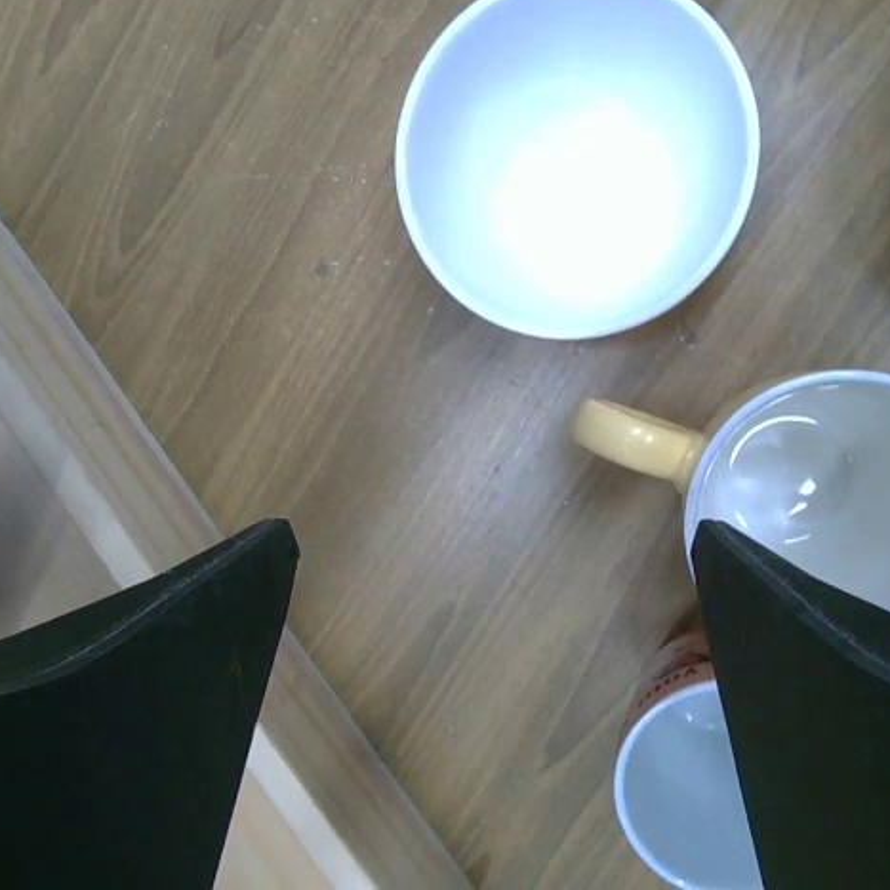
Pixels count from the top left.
[request] Which side of the frame should the arm head for if it wants to avoid the white bowl @ (580, 138): left or right?
[reply] left
[request] If this photo were flipped left-to-right, on which side would the white bowl @ (580, 138) appear, right or left?
[reply] left
